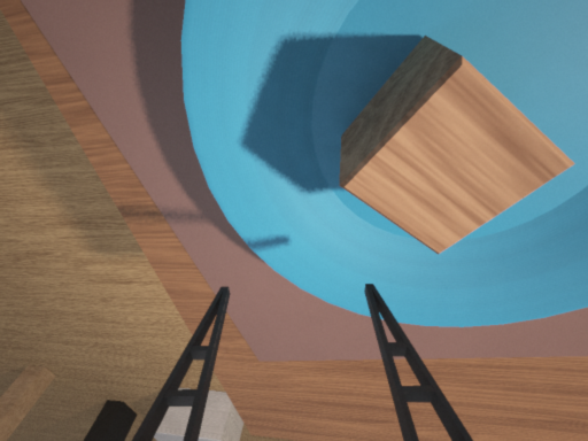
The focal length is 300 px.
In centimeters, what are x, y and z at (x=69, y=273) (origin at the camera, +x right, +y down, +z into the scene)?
(-96.2, 22.9, 128.2)

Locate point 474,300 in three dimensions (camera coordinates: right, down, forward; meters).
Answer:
(0.099, 0.044, 0.164)

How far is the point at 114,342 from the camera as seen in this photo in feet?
5.28

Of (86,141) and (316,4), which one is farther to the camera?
(86,141)

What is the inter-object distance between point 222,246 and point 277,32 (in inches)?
4.97

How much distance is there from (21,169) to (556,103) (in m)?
1.31

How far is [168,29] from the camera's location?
12.1cm

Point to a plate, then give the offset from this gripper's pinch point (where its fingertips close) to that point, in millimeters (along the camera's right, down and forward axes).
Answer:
(316, 84), offset (8, -85, -4)

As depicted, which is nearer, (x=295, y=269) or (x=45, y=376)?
(x=295, y=269)

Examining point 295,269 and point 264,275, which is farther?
point 264,275

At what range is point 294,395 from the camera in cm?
31.2

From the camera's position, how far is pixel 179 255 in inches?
8.08

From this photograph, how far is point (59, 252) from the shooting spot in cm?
120.1

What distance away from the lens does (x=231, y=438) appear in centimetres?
171.5

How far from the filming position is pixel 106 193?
978 millimetres

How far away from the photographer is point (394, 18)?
106 mm

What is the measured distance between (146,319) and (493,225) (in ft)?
5.16

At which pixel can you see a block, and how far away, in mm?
(443, 149), 85 mm
